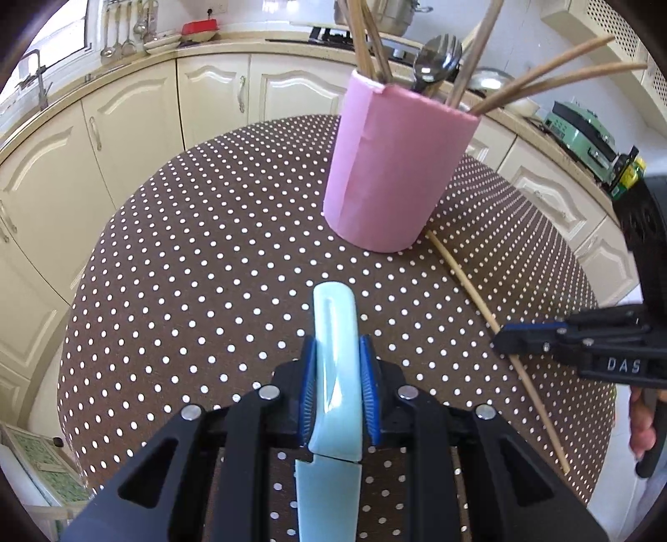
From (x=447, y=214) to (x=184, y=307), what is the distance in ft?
0.721

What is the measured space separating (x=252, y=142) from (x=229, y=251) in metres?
0.151

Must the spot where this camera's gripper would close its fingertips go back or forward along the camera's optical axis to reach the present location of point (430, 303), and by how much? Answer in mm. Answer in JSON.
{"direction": "forward", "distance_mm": 23}

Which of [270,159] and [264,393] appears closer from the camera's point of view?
[264,393]

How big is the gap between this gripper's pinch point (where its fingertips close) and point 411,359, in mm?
42

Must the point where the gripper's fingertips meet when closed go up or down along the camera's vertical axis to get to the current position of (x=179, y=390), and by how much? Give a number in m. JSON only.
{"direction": "down", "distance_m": 0.018}

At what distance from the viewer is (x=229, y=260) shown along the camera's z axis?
145 mm

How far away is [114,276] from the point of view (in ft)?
0.396

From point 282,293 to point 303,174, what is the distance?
0.393ft

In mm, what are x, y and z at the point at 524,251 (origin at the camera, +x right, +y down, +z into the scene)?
(199, -29, 216)

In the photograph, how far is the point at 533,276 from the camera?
0.195 m

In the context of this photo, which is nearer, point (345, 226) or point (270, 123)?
point (345, 226)

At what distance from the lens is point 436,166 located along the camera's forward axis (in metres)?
0.115

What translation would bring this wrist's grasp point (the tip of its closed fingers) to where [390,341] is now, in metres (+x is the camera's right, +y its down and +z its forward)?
(0.030, -0.001, 0.004)

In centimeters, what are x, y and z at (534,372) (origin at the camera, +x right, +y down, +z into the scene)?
(14.5, 6.8, 13.6)

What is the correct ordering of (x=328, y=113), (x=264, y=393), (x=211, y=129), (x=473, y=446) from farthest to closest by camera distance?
1. (x=211, y=129)
2. (x=328, y=113)
3. (x=264, y=393)
4. (x=473, y=446)

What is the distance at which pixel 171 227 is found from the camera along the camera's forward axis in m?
0.152

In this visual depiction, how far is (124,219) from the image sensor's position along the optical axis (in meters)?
0.147

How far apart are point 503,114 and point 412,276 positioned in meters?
0.583

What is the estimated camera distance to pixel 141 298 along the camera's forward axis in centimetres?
11.9

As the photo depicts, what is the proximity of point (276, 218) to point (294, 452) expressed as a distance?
145mm

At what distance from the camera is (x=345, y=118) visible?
4.60 inches

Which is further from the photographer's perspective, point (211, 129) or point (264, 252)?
point (211, 129)

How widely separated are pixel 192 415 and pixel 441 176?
0.155 metres

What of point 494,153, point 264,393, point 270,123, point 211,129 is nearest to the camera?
point 264,393

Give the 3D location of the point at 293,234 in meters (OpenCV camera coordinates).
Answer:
(-0.028, -0.029, 0.165)

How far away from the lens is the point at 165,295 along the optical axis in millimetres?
124
